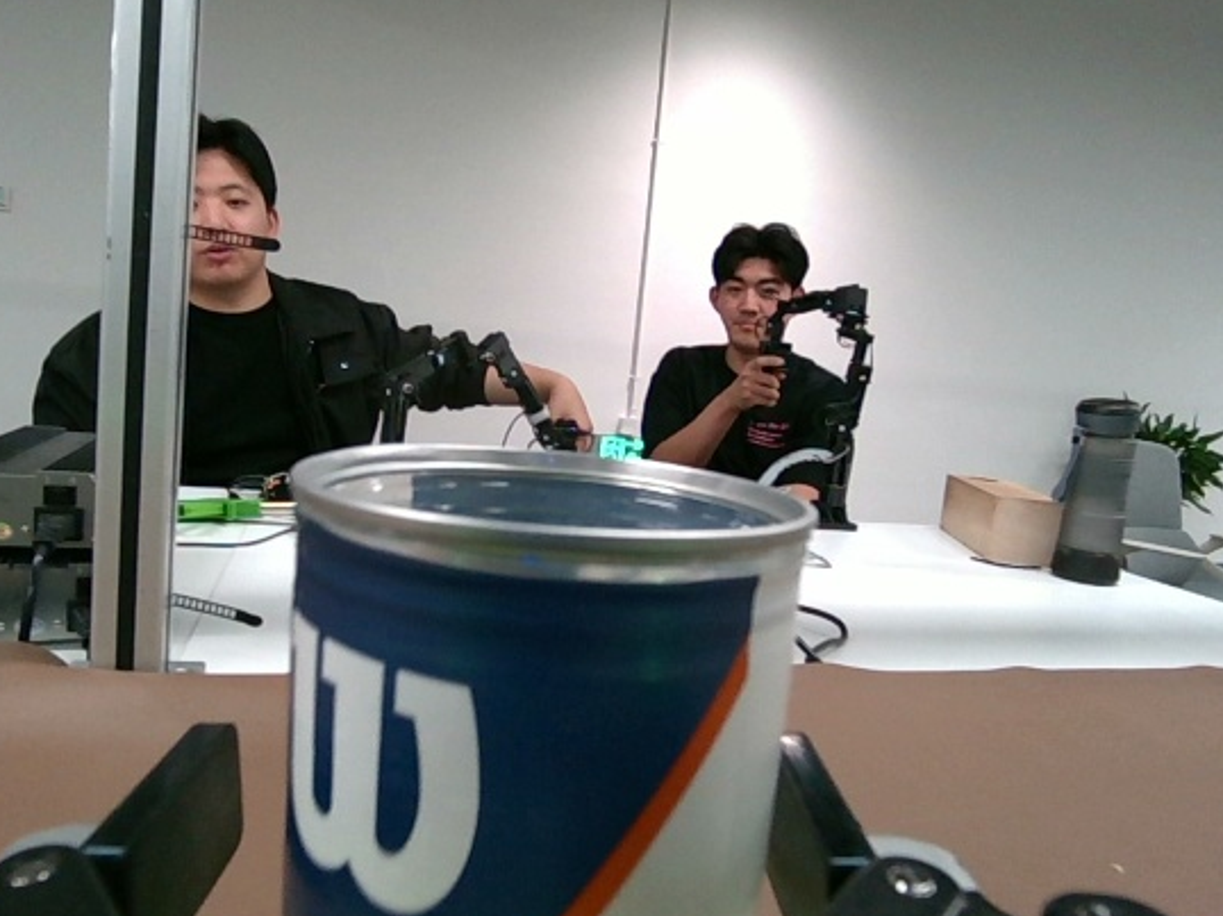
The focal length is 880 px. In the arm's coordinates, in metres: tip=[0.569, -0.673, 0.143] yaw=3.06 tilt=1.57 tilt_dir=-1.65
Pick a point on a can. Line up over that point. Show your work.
Can: pixel (542, 639)
Where the gripper would land: (501, 783)
Gap right in the picture: about 0.005 m
Gap up in the picture: about -0.058 m, ignoring height (the point only appears above the landing spot because of the viewpoint)
Picture right, in the arm's axes = (cos(yaw), sin(yaw)) = (cos(3.06), sin(3.06)) = (-0.997, 0.082)
Picture up, in the arm's axes = (-sin(yaw), cos(yaw)) = (-0.082, -0.997)
Move = gap right * picture right + gap up * picture up = 0.005 * (-0.997, 0.082) + (-0.058) * (-0.082, -0.997) = (0.000, 0.058) m
Goal = tip + move = (0.569, -0.673) + (0.000, 0.058) = (0.569, -0.615) m
Distance to move = sqrt(0.000^2 + 0.058^2) = 0.058 m
Lined up before the move (within 0.02 m)? 0.058 >= 0.02, so no
